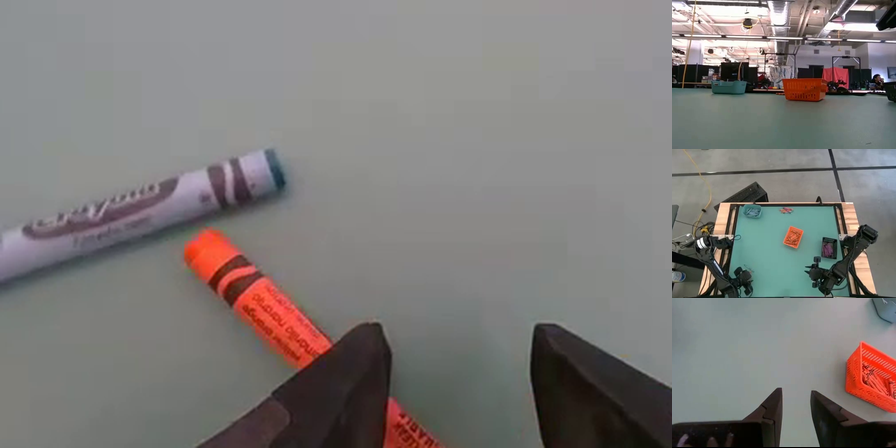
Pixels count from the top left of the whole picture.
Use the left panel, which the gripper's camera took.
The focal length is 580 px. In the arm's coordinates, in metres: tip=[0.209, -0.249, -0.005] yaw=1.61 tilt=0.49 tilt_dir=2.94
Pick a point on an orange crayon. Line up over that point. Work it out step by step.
Orange crayon: pixel (273, 316)
Going straight down, the gripper lands at: (454, 352)
Offset right in the picture ≈ -0.034 m
Offset up in the picture ≈ 0.007 m
Picture right, in the arm's axes = (cos(yaw), sin(yaw)) = (cos(1.61), sin(1.61)) = (-0.039, 0.999)
Picture up, in the arm's axes = (-sin(yaw), cos(yaw)) = (-0.999, -0.039)
Move = offset right × picture right + offset up × picture up = -0.034 × (-0.039, 0.999) + 0.007 × (-0.999, -0.039) = (-0.006, -0.034) m
Target = tip + move = (0.209, -0.249) + (-0.006, -0.034) = (0.203, -0.283) m
Distance to move = √((-0.006)² + (-0.034)²) = 0.035 m
Already lined up (within 0.02 m)? 0.035 ≥ 0.02, so no
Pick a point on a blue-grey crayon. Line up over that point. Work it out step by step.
Blue-grey crayon: pixel (55, 234)
Going straight down, the gripper lands at: (454, 352)
Offset right in the picture ≈ -0.077 m
Offset up in the picture ≈ 0.023 m
Picture right, in the arm's axes = (cos(yaw), sin(yaw)) = (cos(1.61), sin(1.61)) = (-0.039, 0.999)
Picture up, in the arm's axes = (-sin(yaw), cos(yaw)) = (-0.999, -0.039)
Move = offset right × picture right + offset up × picture up = -0.077 × (-0.039, 0.999) + 0.023 × (-0.999, -0.039) = (-0.020, -0.078) m
Target = tip + move = (0.209, -0.249) + (-0.020, -0.078) = (0.189, -0.327) m
Distance to move = √((-0.020)² + (-0.078)²) = 0.081 m
Already lined up (within 0.02 m)? 0.081 ≥ 0.02, so no
